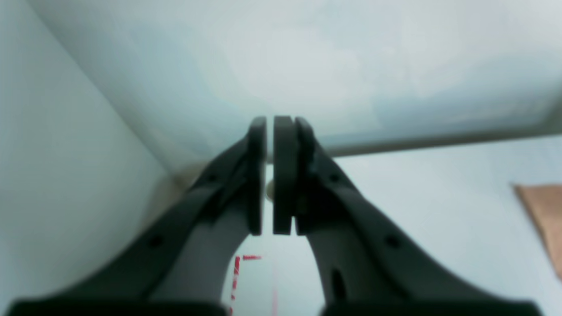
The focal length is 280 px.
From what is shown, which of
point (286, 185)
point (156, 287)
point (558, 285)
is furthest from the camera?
point (558, 285)

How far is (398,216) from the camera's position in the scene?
52.0 centimetres

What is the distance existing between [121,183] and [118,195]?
30mm

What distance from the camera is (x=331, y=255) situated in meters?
0.084

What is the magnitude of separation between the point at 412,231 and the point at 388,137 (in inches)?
10.37

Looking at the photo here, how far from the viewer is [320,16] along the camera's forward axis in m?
0.472

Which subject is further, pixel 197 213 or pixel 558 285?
pixel 558 285

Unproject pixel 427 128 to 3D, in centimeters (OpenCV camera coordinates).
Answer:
(34.8, -7.1, 65.6)

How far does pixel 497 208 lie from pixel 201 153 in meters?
0.677

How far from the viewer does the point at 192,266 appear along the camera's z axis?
67 millimetres

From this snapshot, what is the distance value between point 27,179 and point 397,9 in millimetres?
705

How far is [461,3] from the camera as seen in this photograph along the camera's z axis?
0.441 m

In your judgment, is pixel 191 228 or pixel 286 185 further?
pixel 286 185

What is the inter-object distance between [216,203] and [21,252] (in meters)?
0.593

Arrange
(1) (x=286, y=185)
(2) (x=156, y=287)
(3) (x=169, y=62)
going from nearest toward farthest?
(2) (x=156, y=287), (1) (x=286, y=185), (3) (x=169, y=62)

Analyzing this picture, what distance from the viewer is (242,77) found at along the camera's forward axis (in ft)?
1.890

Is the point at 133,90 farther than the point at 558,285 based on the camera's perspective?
Yes

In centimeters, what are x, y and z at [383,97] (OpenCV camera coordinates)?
(22.3, -13.1, 59.8)

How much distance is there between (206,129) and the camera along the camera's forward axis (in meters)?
0.697

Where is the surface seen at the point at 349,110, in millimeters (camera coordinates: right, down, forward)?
(155, -109, 627)

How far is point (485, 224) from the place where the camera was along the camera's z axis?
47.7cm

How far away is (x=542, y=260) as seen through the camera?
0.424 m

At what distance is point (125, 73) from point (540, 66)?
0.832m
